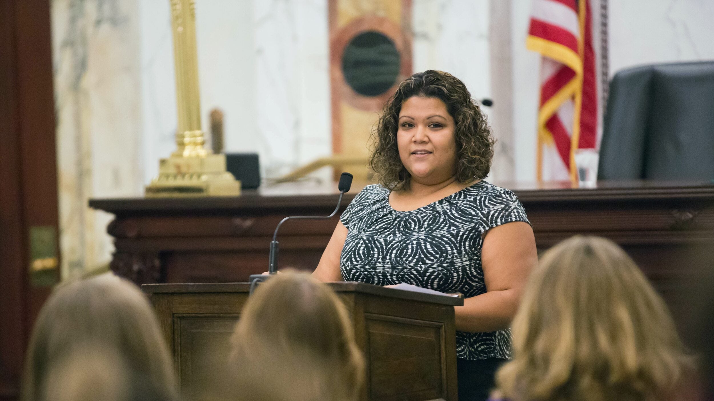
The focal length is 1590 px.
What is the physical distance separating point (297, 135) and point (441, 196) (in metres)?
7.79

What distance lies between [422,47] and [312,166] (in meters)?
1.36

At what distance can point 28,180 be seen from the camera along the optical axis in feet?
23.5

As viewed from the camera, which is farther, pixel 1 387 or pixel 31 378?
pixel 1 387

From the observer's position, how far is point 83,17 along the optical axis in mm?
11992

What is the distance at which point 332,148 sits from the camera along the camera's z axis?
12.8 meters

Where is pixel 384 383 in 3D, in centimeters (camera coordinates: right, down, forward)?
(6, 43, 374)

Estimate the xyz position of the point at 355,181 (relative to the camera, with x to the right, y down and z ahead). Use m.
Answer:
(-0.01, -0.15, 12.20)

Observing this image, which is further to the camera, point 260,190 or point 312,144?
point 312,144

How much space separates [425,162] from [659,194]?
1.51 meters

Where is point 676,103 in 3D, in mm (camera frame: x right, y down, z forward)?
(1804, -548, 8977)

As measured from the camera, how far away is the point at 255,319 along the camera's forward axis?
8.03ft

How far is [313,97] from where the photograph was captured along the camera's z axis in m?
12.9

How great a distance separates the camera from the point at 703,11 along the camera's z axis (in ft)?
39.5

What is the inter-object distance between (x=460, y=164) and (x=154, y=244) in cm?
235

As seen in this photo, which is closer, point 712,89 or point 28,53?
point 28,53

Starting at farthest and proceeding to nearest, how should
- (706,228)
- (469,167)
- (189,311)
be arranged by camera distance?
(706,228)
(469,167)
(189,311)

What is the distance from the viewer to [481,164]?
17.0 feet

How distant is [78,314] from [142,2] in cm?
1124

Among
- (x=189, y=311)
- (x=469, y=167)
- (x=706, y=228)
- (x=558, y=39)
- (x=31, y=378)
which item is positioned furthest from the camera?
(x=558, y=39)

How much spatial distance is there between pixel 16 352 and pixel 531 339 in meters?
4.95

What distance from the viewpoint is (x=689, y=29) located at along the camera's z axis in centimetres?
1212

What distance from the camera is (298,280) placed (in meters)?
2.54
